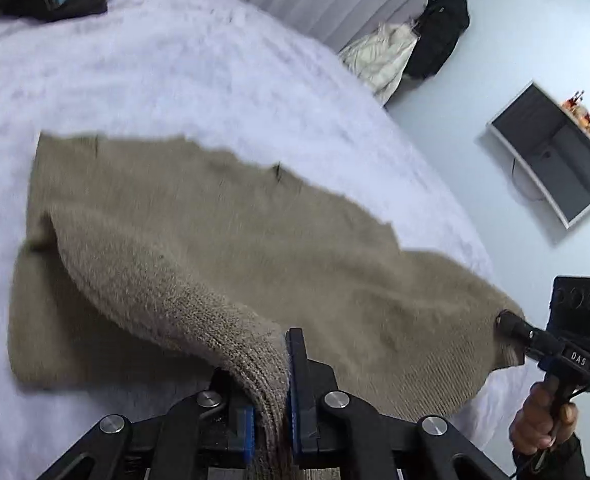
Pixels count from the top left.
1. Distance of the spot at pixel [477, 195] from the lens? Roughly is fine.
152 cm
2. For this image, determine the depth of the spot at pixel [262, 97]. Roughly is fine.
52 cm
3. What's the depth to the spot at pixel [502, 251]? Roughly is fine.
137 cm
